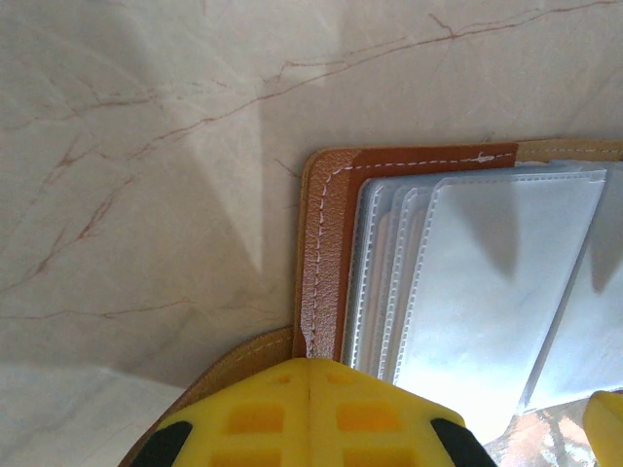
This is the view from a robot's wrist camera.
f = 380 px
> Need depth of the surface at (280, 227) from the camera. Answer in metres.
Maybe 0.079 metres.
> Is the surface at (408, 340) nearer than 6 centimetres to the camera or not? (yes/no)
No.
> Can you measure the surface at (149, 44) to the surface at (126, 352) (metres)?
Close to 0.056 metres.
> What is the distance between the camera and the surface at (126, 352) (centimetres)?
The depth is 7.5 centimetres.
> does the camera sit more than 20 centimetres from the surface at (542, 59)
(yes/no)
No.
